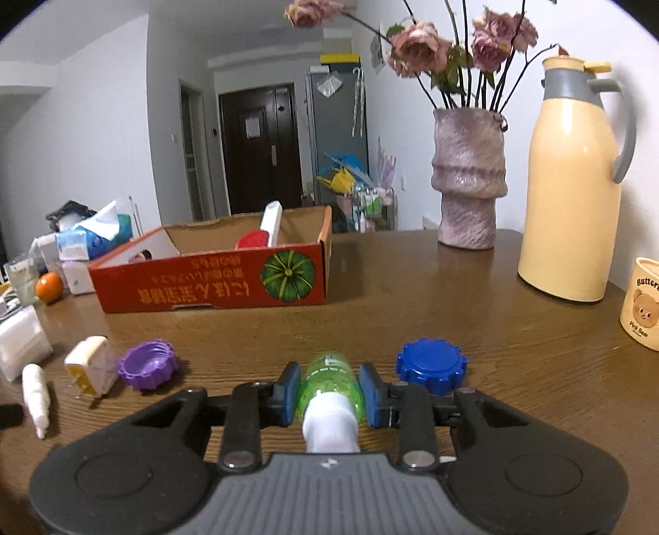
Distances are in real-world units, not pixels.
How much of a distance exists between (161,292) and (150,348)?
11.0cm

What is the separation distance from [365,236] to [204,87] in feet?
14.049

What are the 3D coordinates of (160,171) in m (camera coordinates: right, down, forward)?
(-1.591, -1.175, 2.377)

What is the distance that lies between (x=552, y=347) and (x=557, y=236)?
0.482ft

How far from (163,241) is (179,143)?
3.061 metres

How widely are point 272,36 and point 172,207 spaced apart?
2.676 metres

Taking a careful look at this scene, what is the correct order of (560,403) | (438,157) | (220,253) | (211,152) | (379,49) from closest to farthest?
(560,403) < (220,253) < (438,157) < (379,49) < (211,152)

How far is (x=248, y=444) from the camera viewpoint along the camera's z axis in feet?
0.203

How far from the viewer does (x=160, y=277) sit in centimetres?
32.0

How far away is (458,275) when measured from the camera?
1.265 ft

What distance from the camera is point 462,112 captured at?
1.233 feet

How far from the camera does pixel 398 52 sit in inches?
10.98

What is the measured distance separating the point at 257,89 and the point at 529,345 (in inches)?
191.03

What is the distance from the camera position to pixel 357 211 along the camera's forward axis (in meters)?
2.016

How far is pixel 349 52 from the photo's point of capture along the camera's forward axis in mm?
2733

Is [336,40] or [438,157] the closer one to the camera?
[438,157]

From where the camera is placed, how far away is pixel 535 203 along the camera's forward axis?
0.307 m

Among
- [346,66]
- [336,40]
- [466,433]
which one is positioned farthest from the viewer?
[336,40]

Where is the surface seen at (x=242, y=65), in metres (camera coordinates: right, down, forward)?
(-1.313, -3.466, 3.476)

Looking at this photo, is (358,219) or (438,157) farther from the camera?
(358,219)

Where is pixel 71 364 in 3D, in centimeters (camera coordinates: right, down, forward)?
(-21.9, 5.7, 18.5)

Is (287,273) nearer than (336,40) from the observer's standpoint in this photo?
Yes

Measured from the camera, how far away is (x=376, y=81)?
6.458 ft
